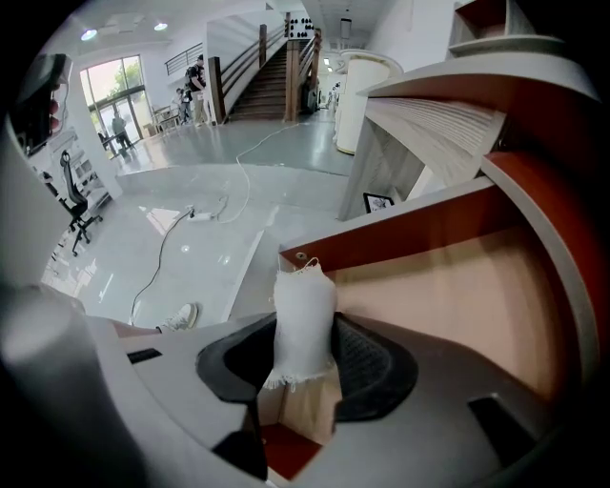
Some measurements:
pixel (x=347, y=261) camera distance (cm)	14.3
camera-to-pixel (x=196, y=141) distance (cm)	129.6
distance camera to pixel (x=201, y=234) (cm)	79.9
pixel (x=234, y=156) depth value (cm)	91.0
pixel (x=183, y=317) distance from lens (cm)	46.6
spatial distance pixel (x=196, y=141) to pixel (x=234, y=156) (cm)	110.3
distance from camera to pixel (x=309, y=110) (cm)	263.1
